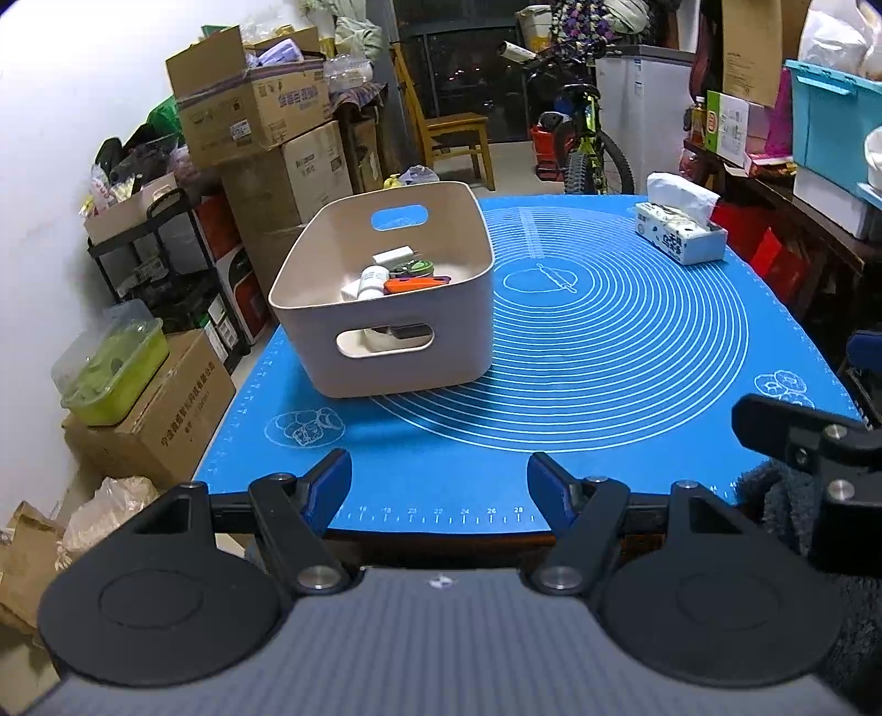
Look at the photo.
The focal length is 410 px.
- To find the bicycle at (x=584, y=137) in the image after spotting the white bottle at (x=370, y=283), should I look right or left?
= right
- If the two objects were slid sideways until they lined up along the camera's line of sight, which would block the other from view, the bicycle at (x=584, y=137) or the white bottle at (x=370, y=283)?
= the white bottle
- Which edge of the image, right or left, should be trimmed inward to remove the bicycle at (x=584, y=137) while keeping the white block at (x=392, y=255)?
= right
